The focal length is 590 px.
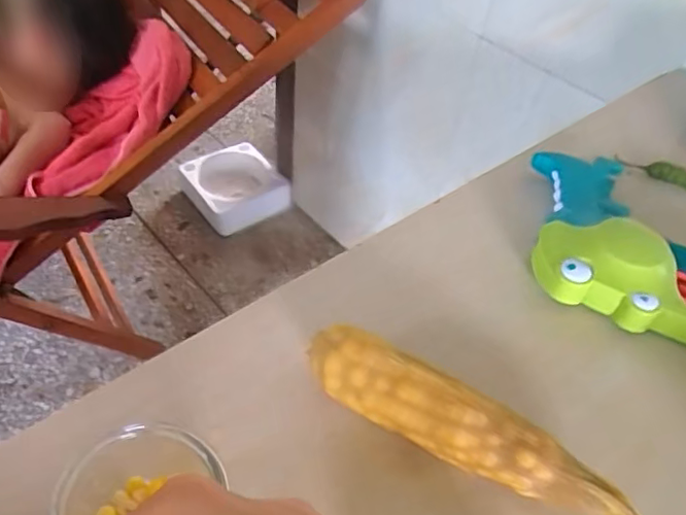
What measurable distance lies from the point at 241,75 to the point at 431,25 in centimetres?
30.6

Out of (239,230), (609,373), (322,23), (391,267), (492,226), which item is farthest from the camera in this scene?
(239,230)

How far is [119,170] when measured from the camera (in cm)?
89.9

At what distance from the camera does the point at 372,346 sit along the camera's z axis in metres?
0.340

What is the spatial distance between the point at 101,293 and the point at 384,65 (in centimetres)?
69.3

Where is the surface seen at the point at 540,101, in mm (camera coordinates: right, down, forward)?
(276, -218, 864)

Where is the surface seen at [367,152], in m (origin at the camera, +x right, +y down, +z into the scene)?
(0.048, -0.215, 1.241)

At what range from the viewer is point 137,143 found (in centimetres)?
91.4

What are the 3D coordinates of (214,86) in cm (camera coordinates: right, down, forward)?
(-21.0, -27.8, 96.6)

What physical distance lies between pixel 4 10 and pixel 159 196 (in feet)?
1.765

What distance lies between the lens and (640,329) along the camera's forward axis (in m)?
0.413

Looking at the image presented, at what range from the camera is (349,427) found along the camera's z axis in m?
0.348

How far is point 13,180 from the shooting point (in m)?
0.883

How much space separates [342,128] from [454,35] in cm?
38.1

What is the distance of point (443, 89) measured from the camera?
3.249ft

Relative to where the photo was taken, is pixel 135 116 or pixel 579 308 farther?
pixel 135 116

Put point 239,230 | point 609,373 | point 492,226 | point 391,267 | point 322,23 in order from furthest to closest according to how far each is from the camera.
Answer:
point 239,230
point 322,23
point 492,226
point 391,267
point 609,373

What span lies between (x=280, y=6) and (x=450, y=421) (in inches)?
35.95

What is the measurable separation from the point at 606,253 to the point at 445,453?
7.55 inches

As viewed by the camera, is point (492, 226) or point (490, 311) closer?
point (490, 311)

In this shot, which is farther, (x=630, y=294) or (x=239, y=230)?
(x=239, y=230)

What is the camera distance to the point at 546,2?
0.791 m

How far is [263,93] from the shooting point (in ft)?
6.031
